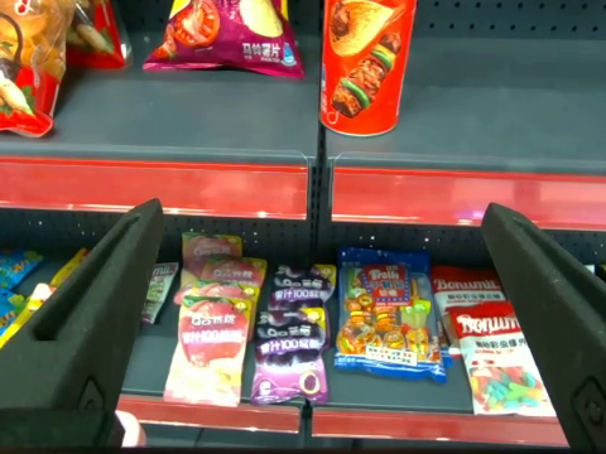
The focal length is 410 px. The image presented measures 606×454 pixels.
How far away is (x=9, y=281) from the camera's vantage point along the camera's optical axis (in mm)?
734

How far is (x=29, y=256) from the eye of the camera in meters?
0.795

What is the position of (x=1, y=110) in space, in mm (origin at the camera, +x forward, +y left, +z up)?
(330, 243, 94)

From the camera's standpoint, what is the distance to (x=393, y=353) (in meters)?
0.607

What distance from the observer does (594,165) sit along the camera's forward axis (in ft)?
0.996

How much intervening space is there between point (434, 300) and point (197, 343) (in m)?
0.385

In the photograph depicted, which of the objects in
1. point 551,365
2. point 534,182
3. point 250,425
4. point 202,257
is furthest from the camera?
point 202,257

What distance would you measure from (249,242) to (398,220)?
0.484 metres

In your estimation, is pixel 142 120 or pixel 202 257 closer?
pixel 142 120

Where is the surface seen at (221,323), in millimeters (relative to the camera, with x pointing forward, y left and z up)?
(626, 124, -146)

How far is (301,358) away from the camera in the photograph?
24.02 inches

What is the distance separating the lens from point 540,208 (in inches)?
11.96

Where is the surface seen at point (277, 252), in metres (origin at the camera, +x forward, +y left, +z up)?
(0.762, 0.048, -0.048)

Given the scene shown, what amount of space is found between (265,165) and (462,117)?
18.4cm

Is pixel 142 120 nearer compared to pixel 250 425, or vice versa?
pixel 142 120

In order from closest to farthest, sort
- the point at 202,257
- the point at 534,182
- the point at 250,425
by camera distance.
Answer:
the point at 534,182 → the point at 250,425 → the point at 202,257

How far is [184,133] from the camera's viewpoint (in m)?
0.332

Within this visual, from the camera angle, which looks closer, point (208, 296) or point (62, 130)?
point (62, 130)

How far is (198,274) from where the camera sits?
2.361 ft

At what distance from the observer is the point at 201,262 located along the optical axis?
739 mm

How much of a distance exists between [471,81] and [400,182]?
0.201 m

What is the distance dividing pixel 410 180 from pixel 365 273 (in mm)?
424

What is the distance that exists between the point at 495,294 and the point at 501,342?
3.74 inches
